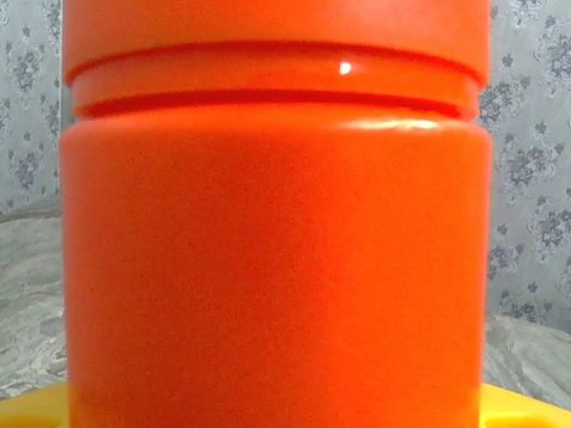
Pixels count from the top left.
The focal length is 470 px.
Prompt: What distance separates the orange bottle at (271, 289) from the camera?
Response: approx. 4.4cm

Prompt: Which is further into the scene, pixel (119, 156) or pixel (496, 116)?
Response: pixel (496, 116)

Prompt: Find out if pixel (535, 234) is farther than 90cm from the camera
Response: no

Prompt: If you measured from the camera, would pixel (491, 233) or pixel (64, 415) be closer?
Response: pixel (64, 415)

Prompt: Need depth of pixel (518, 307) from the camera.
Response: approx. 61.9cm

